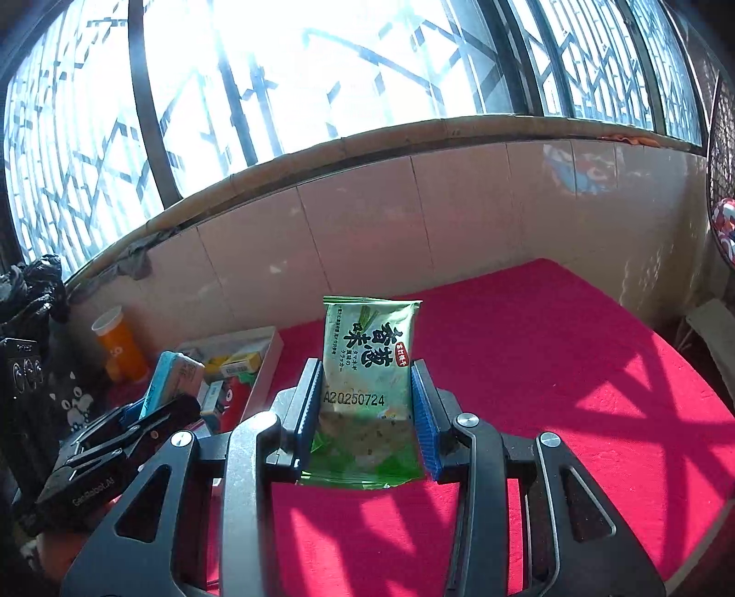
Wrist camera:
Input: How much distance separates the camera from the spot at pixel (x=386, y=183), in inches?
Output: 17.5 inches
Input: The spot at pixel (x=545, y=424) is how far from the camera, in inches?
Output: 9.1 inches
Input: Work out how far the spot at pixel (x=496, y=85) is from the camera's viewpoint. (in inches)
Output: 18.3 inches
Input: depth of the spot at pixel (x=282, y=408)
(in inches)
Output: 3.4 inches
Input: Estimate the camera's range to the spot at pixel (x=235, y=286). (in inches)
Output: 19.4 inches
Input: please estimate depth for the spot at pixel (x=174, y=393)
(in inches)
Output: 5.8 inches
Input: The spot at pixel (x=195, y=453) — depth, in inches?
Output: 2.4 inches
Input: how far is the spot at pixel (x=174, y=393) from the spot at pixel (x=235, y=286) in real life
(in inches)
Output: 14.8 inches
